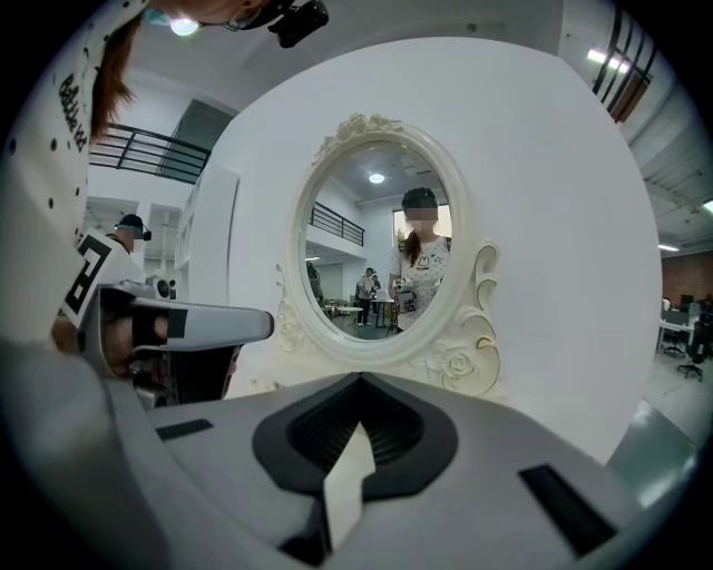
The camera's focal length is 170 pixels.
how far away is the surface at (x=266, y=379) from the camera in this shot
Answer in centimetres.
About 41.2 centimeters from the camera.
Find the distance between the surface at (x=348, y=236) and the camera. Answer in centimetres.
45.7 centimeters from the camera.
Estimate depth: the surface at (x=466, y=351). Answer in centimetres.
It's roughly 27.7 centimeters from the lens.
